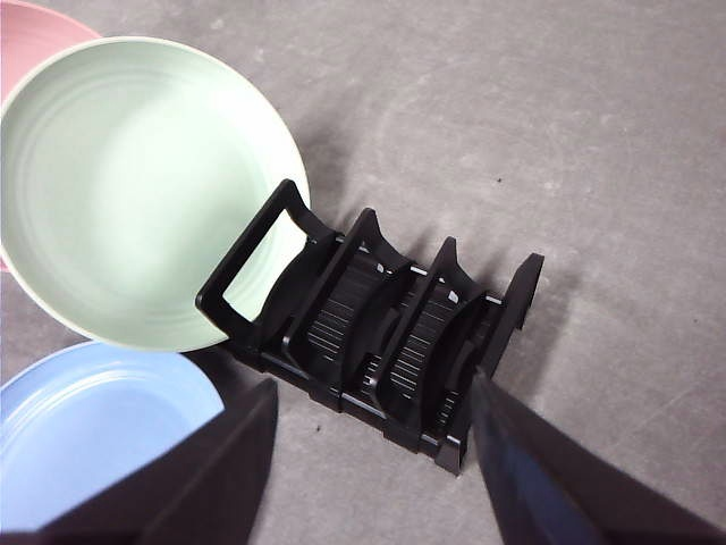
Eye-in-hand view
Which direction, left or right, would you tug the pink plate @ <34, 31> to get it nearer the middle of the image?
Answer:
right
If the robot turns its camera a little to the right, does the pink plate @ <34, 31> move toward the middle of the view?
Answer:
no
